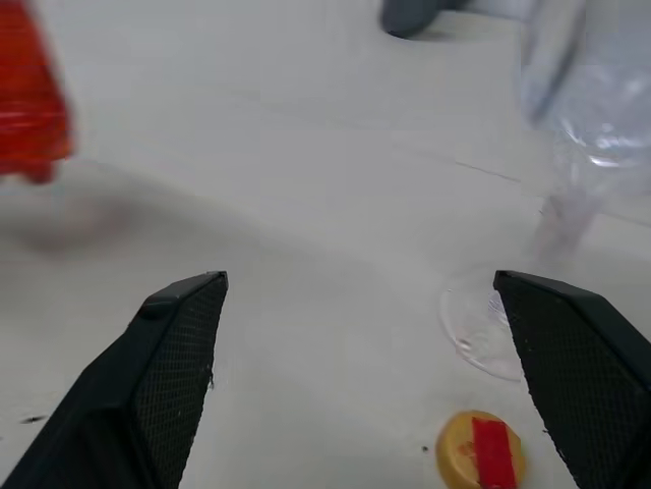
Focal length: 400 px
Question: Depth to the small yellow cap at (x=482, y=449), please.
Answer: about 15.8 cm

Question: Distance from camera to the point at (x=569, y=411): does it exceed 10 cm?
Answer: no

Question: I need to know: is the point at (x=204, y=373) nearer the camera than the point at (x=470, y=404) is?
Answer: yes

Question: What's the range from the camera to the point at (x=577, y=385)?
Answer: about 7.2 cm

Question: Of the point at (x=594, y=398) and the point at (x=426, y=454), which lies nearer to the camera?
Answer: the point at (x=594, y=398)

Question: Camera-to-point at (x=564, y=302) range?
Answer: about 7.5 cm

